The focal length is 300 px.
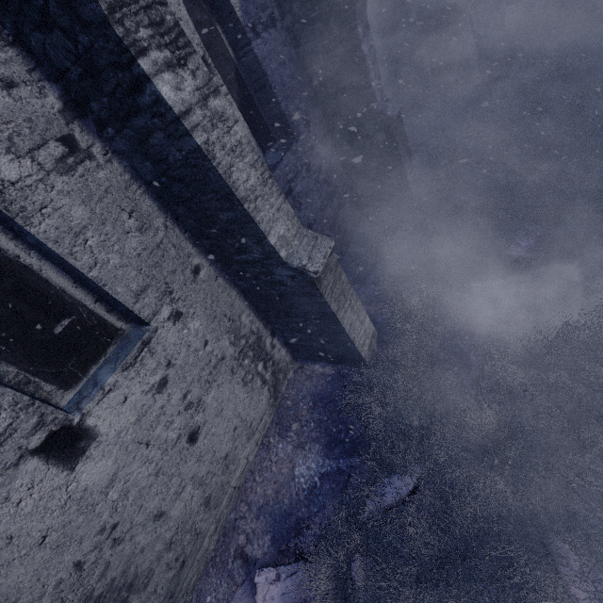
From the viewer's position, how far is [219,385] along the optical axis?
416cm

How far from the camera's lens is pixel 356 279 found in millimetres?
6395

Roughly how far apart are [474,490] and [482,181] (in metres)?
6.26

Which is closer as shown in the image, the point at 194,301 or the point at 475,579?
the point at 475,579

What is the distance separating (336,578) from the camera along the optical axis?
123 inches

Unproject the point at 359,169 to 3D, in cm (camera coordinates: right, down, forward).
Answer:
(132, -302, 688)

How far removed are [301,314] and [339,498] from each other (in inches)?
92.6

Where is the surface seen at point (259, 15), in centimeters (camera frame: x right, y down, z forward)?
(-67, -454, 479)

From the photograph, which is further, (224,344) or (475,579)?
(224,344)

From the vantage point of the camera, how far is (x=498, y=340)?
384 cm

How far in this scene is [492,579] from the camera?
8.62ft

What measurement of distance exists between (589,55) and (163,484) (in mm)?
13675

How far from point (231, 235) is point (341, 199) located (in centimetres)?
423

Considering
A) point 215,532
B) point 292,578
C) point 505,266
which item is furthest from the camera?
point 505,266

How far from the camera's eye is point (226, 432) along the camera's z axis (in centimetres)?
427

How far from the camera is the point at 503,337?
3852 millimetres

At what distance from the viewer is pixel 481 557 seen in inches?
103

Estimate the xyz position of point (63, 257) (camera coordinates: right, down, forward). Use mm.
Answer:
(-2162, -398, 2740)

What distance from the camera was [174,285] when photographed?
362 cm

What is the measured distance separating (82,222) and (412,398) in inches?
162

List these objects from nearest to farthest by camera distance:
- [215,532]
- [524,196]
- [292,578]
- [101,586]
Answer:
[101,586], [292,578], [215,532], [524,196]

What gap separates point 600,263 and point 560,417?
2.24 meters
